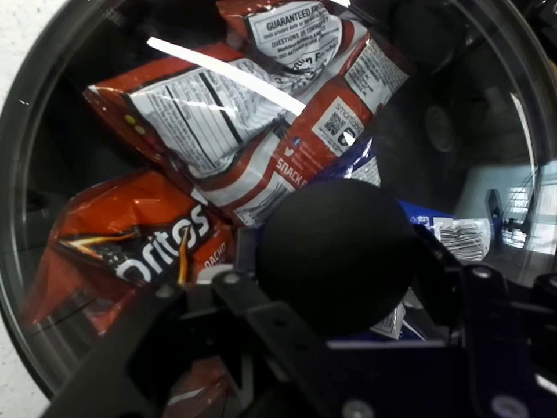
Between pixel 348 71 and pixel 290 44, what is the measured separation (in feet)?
0.119

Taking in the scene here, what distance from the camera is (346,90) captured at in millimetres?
224

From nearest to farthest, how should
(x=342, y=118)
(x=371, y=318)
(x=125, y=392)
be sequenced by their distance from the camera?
(x=125, y=392) → (x=371, y=318) → (x=342, y=118)

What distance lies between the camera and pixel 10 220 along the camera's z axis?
0.184 meters

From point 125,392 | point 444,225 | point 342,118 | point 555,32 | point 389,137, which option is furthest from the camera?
point 555,32

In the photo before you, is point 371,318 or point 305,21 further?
point 305,21

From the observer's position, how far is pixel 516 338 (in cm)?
8.8

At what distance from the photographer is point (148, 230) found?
201 mm

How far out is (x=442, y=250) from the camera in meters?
0.144

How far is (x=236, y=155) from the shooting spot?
19.9 cm

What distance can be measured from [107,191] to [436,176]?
20.2 cm

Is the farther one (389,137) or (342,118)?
(389,137)

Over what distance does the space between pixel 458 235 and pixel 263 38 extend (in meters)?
0.151

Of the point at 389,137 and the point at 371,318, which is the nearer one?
the point at 371,318

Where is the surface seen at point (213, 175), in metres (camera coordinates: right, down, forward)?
(-0.031, -0.016, 0.200)

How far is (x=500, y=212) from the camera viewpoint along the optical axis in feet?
0.814

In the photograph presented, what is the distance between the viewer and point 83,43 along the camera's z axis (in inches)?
7.38

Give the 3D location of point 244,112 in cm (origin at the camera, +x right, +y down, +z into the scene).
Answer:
(-1.6, -4.5, 19.6)

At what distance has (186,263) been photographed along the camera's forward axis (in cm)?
20.7

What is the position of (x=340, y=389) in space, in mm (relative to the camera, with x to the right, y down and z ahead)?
(11, 31, 75)

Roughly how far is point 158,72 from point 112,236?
7.8 centimetres

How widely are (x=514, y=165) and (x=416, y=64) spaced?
80 mm

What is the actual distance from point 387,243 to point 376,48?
5.06 inches
